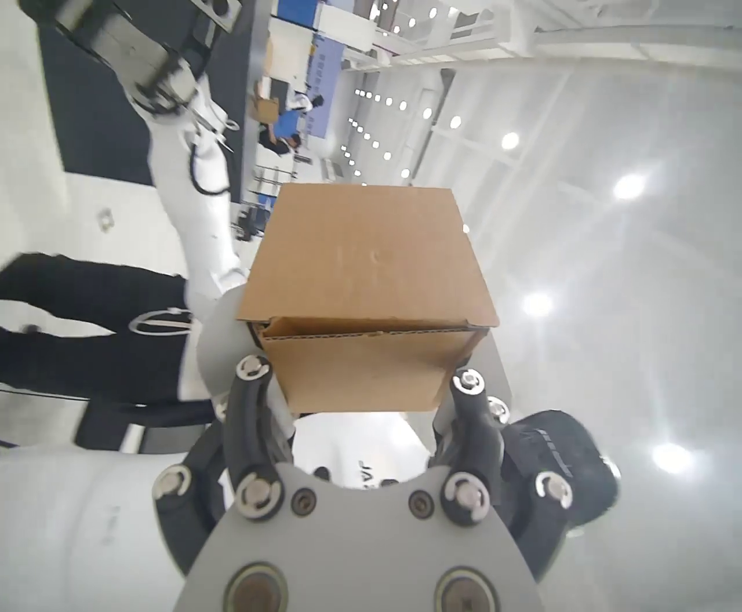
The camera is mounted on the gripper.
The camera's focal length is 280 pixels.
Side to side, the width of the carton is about 0.085m.
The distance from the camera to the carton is 0.095m.
